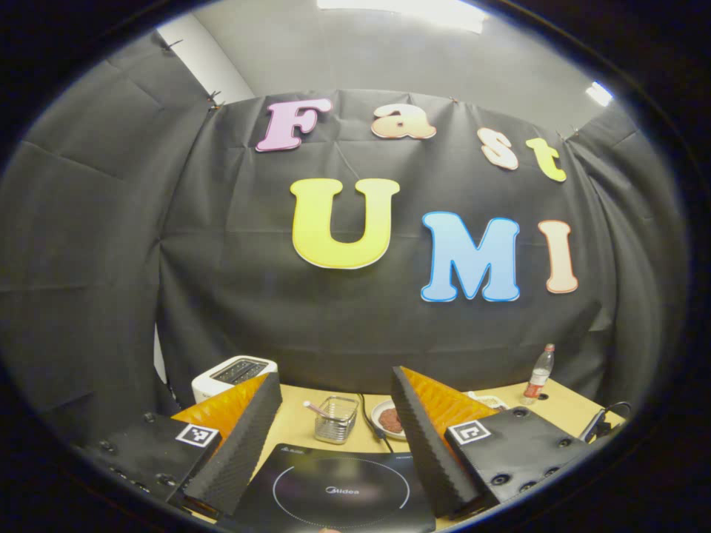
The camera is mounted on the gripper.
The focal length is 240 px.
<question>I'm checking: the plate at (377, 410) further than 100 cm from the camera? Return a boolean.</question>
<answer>false</answer>
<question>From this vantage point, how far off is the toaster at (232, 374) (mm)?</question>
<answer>roughly 412 mm</answer>
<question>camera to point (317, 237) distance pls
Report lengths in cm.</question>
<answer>roughly 70.4 cm</answer>
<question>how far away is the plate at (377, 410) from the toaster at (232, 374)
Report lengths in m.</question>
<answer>roughly 0.399 m</answer>
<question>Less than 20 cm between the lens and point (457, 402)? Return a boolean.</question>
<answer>true</answer>
